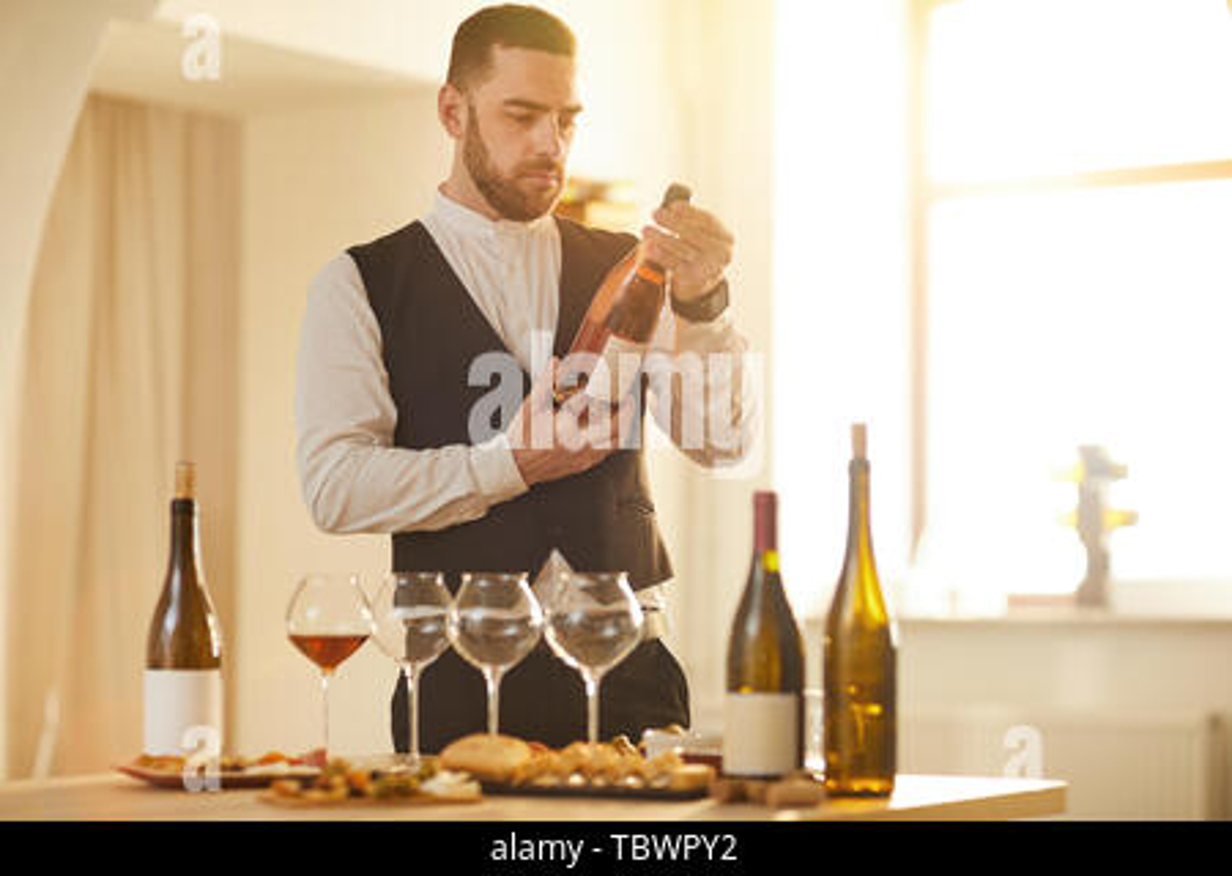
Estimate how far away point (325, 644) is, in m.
3.198
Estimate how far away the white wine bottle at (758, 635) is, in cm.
294.0
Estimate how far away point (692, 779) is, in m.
2.888
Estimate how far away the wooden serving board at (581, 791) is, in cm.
291.4
